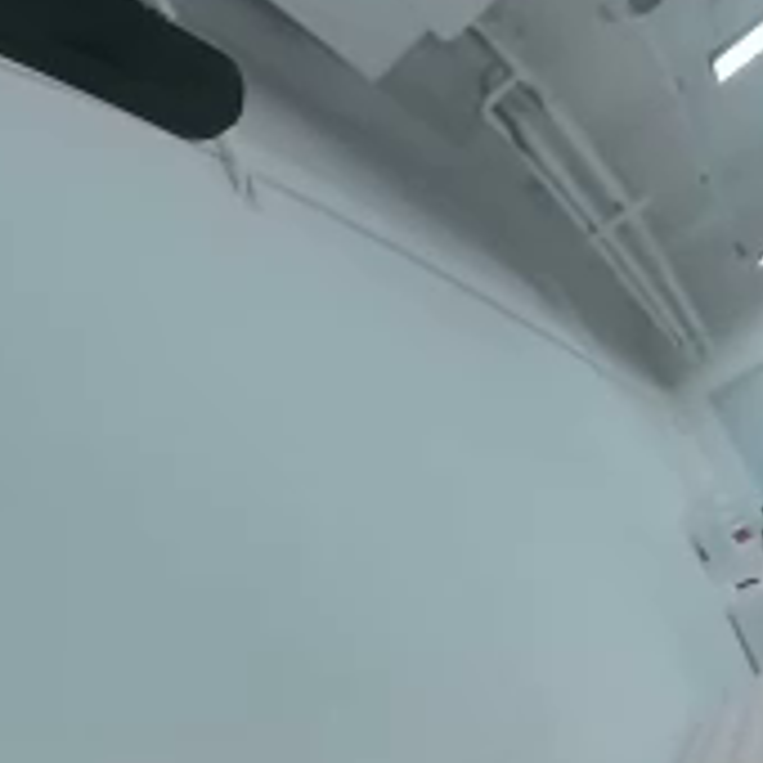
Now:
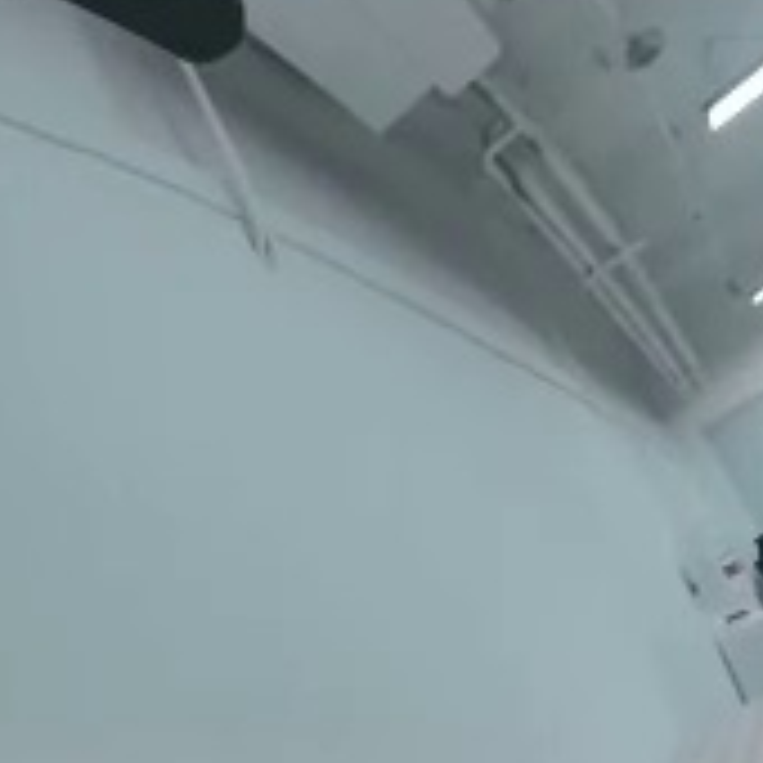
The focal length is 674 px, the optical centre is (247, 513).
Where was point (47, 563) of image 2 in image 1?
out of view
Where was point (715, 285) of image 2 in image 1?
[721, 247]
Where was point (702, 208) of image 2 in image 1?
[708, 169]
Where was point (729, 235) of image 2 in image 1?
[735, 197]
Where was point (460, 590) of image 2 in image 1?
[461, 550]
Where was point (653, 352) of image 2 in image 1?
[658, 314]
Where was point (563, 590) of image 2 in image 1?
[571, 553]
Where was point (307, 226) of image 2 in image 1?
[295, 171]
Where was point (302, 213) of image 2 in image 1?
[290, 158]
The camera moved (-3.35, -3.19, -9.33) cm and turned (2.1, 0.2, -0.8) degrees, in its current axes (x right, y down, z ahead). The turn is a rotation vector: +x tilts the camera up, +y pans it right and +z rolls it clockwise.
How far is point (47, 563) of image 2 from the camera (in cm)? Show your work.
In image 1: out of view, so can't triangulate
Depth by eye ≈ 63.4 cm
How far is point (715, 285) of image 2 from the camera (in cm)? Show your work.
In image 1: (721, 247)
Lens distortion: too large to triangulate
Depth by eye ≈ 502.3 cm
